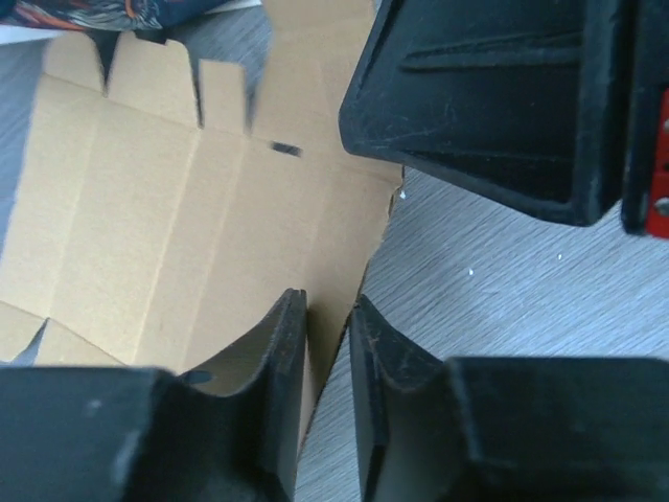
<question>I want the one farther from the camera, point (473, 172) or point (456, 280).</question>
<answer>Point (456, 280)</answer>
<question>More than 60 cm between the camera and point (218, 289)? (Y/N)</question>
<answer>N</answer>
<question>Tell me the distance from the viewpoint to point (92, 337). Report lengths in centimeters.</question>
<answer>About 29.6 cm</answer>
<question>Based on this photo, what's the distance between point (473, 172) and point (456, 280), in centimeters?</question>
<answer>About 16.7 cm</answer>
